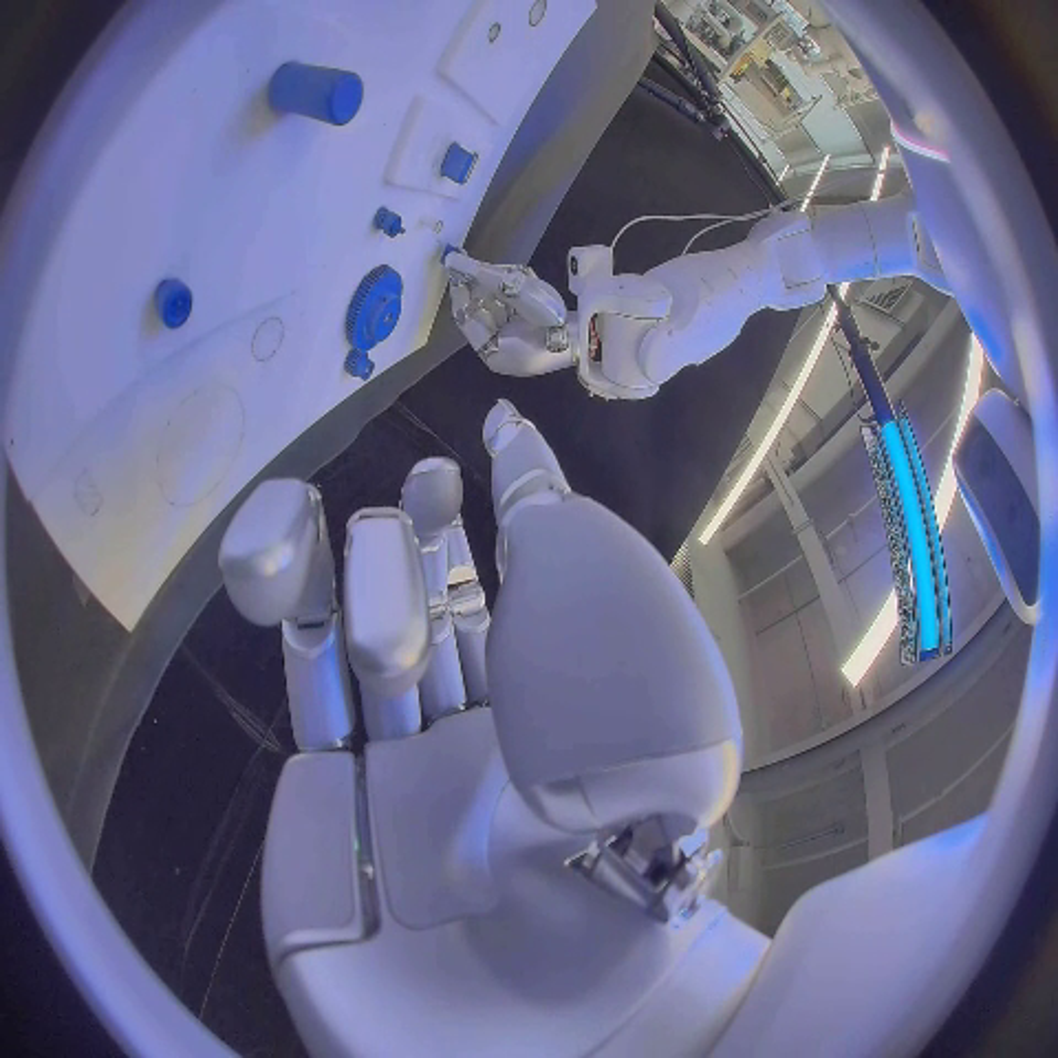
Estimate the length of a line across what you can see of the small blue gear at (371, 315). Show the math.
True span ≈ 7.5 cm
Opposite edges: (346, 366), (393, 271)
Span in the image = sqrt((393 - 346)^2 + (366 - 271)^2) = 106 px
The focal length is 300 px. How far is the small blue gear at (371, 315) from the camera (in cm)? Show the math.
Depth = focal length * true span / span in the image = 300 * 7.5 / 106 = 21.2 cm
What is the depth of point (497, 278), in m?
0.231
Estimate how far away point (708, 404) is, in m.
1.023
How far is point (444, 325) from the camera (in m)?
0.399
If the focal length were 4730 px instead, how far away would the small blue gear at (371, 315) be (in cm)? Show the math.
Depth = focal length * true span / span in the image = 4730 * 7.5 / 106 = 334.7 cm
